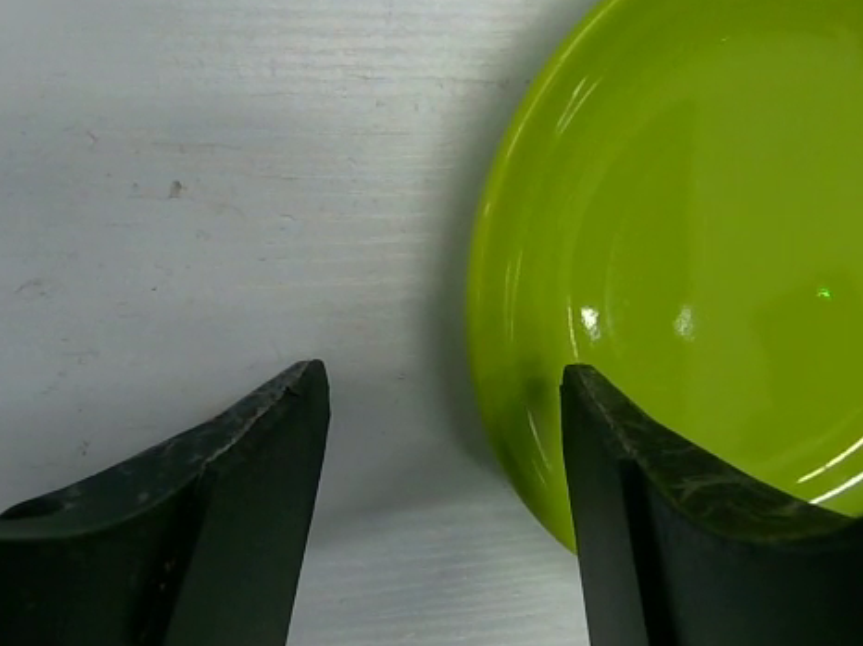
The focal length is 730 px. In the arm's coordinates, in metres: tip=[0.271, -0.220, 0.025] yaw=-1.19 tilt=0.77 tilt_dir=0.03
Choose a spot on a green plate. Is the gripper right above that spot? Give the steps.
Green plate: pixel (771, 202)
Spot straight below the gripper: (432, 370)
Gap right in the picture ≈ 0.077 m
Gap up in the picture ≈ 0.035 m
Picture right, in the arm's axes = (cos(yaw), sin(yaw)) = (cos(-1.19), sin(-1.19)) = (0.372, -0.928)
Picture up, in the arm's axes = (-sin(yaw), cos(yaw)) = (0.928, 0.372)
Move = gap right * picture right + gap up * picture up = 0.077 * (0.372, -0.928) + 0.035 * (0.928, 0.372) = (0.061, -0.058) m
Goal = tip + move = (0.271, -0.220) + (0.061, -0.058) = (0.332, -0.278) m
Length of the move = sqrt(0.061^2 + (-0.058)^2) = 0.084 m
Lined up (within 0.02 m)? 0.084 >= 0.02, so no
